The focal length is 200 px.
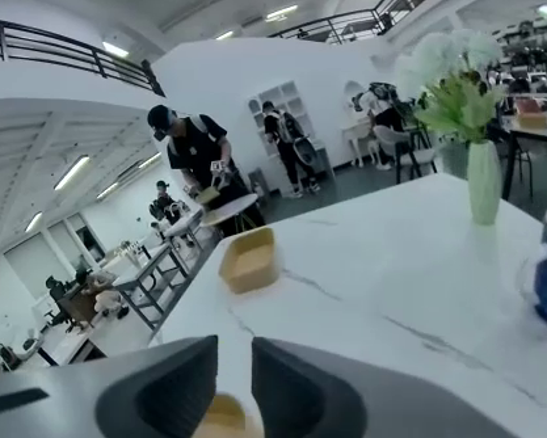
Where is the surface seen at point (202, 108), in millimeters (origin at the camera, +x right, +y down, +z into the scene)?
(-1216, -2054, 3243)

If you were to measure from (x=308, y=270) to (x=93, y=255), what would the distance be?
572.2 cm

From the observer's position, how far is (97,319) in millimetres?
2346

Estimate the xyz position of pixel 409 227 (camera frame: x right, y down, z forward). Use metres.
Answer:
(0.243, 0.011, 0.328)

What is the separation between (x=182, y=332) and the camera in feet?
0.928

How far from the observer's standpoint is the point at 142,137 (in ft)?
11.574

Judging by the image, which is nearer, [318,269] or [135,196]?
[318,269]

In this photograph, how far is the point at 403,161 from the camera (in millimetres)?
1586

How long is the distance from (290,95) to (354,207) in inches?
135.97

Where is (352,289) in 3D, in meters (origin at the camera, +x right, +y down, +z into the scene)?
(0.110, 0.094, 0.258)

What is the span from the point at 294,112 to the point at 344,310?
3.655m

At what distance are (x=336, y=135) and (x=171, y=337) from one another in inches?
150.63

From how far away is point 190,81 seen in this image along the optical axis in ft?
10.144

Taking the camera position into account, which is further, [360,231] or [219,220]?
[219,220]

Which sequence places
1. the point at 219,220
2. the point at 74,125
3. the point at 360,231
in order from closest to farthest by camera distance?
the point at 360,231
the point at 219,220
the point at 74,125

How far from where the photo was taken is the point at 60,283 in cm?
221.7

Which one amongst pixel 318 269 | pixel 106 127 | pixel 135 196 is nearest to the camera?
pixel 318 269

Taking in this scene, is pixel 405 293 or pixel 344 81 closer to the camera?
pixel 405 293

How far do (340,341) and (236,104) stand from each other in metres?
3.795

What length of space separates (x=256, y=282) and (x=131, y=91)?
3.443 meters

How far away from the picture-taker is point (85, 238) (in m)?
3.614

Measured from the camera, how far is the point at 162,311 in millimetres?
1639

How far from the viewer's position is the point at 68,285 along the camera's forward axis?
232.5 centimetres
